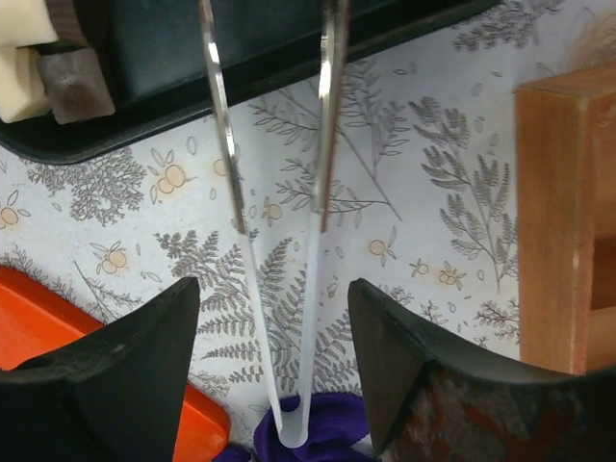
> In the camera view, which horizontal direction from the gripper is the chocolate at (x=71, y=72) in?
Left.
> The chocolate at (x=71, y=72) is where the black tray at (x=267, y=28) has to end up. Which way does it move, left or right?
Left.
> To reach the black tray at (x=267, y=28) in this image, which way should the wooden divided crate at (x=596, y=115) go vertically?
Up.
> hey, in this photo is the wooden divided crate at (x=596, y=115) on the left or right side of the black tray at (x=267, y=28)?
Right.
